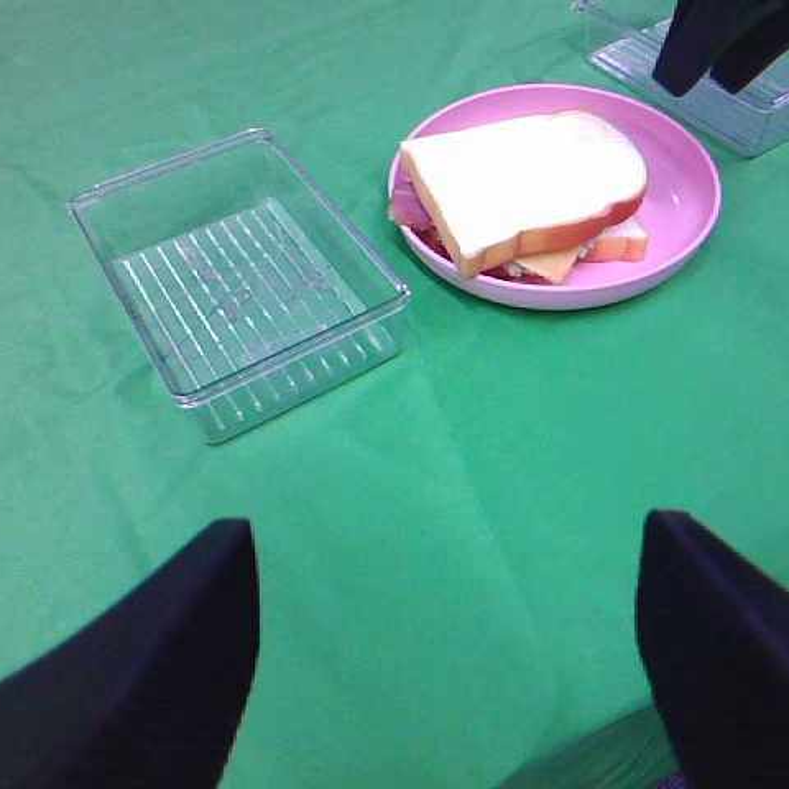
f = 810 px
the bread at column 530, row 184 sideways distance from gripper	0.057 meters right
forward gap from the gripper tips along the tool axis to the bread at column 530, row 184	0.391 meters
